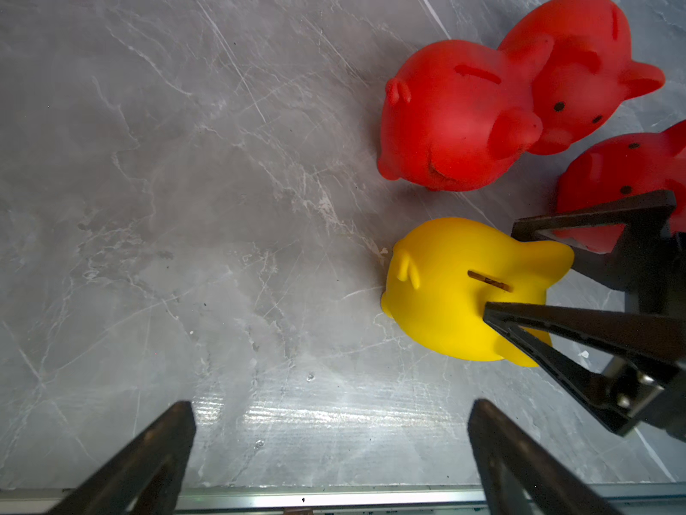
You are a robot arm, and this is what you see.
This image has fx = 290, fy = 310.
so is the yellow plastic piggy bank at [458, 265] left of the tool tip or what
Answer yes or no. no
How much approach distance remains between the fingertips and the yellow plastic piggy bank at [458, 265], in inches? 4.1 inches
